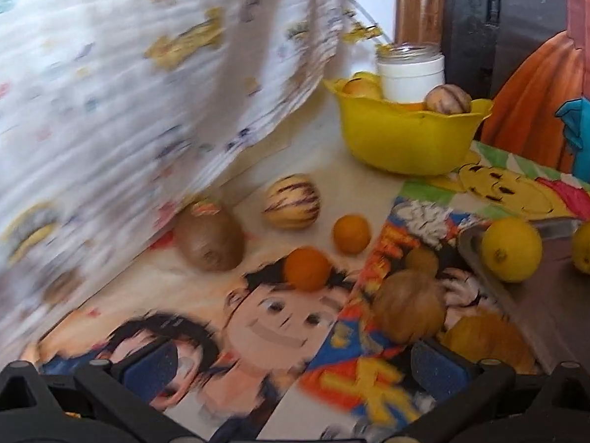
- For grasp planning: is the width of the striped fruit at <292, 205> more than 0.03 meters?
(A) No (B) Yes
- B
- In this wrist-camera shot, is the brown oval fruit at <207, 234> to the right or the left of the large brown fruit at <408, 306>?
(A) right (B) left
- B
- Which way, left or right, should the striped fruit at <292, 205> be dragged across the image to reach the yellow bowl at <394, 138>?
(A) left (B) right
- B
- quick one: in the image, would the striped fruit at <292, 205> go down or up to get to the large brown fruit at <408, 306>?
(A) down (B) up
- A
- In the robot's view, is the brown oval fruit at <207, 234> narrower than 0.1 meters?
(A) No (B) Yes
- B
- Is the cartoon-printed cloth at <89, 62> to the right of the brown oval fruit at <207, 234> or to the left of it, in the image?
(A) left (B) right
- A
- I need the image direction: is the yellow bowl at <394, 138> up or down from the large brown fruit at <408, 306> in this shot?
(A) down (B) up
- B
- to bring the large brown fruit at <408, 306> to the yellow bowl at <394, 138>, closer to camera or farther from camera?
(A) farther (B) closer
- A
